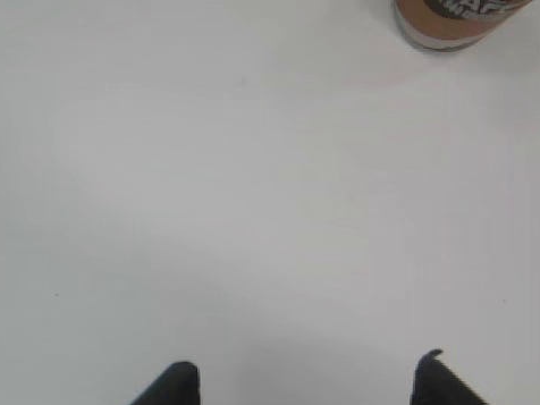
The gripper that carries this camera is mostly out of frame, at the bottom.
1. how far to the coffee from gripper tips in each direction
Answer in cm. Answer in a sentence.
Head 6.9 centimetres right, 7.8 centimetres up and 19.2 centimetres forward.
